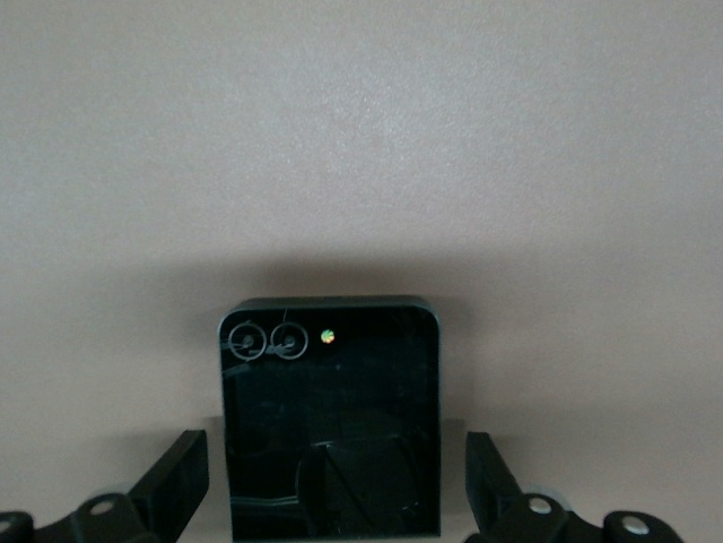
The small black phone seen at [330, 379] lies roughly 4 centimetres from the fingertips.
